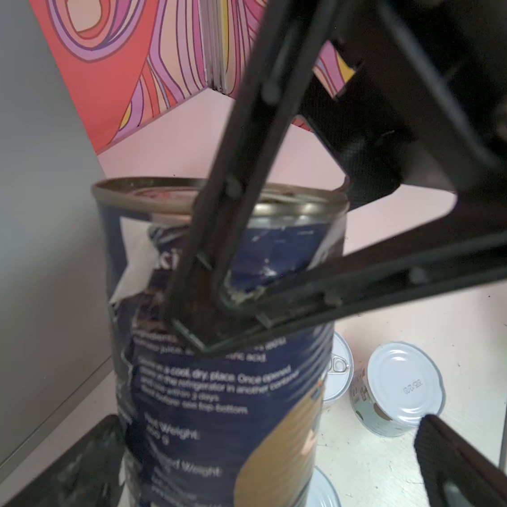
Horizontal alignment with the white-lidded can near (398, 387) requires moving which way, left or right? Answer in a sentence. Relative to the gripper, the white-lidded can near (398, 387) is on the right.
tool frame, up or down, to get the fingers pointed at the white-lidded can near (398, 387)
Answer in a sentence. For pointing at the white-lidded can near (398, 387), the required vertical shift in the gripper's own frame is down.
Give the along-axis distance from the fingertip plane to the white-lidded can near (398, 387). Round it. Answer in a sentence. The along-axis distance from the fingertips to the white-lidded can near (398, 387) works out to 14 cm.
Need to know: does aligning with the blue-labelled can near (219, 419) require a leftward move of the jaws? Yes
